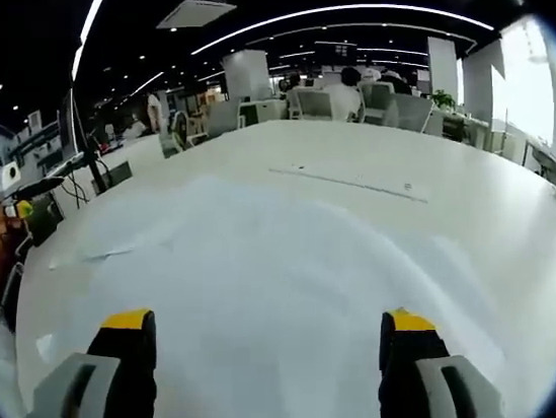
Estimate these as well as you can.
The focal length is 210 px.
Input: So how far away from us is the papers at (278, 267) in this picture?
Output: 194 mm
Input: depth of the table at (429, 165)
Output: 373 mm
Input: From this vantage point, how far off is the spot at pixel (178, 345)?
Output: 127 mm
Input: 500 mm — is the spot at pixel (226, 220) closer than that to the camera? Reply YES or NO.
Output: YES
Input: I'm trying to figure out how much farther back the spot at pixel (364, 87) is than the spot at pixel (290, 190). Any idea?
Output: 1503 mm
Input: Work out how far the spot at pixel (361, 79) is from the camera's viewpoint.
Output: 1919 mm
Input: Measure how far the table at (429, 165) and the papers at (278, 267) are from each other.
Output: 406 mm
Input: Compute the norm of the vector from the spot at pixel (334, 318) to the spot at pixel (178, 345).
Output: 122 mm
